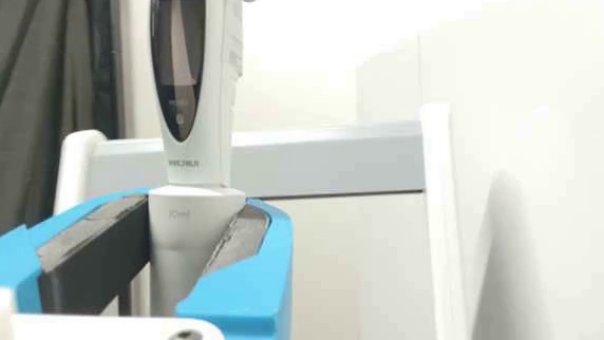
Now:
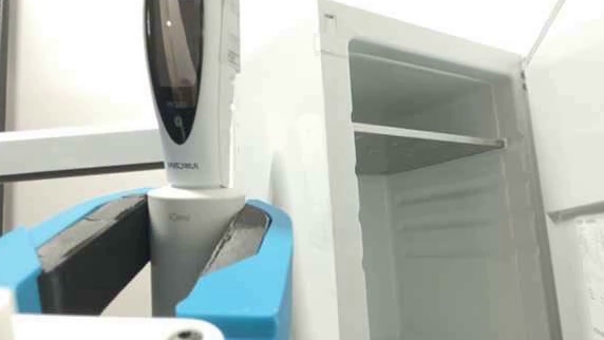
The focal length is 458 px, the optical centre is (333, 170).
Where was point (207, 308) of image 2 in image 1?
on the gripper
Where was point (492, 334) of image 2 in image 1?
out of view
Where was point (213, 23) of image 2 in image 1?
moved
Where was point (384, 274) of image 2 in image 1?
hidden
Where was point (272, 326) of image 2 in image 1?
on the gripper
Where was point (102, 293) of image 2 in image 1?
on the gripper
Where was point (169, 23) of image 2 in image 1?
moved
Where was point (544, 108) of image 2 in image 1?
out of view
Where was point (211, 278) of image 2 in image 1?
on the gripper
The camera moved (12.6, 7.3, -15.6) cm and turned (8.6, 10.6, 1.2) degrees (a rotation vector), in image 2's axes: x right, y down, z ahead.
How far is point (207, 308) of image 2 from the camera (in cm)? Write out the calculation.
In image 1: it moves with the camera, so can't triangulate
Depth by eye ≈ 7.7 cm
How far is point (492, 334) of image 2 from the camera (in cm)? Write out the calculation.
In image 1: out of view, so can't triangulate
Depth by eye ≈ 62.8 cm
